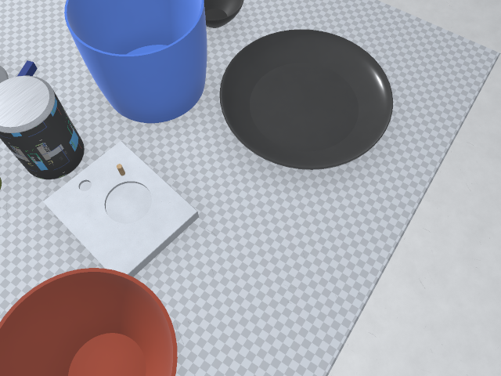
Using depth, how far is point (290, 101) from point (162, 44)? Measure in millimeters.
about 203 mm

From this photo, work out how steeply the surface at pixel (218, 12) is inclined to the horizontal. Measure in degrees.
about 2°

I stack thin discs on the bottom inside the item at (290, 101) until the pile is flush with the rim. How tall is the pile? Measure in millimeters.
about 25 mm

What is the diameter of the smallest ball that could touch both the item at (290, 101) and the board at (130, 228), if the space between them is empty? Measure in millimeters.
about 97 mm

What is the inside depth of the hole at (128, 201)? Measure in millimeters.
about 4 mm

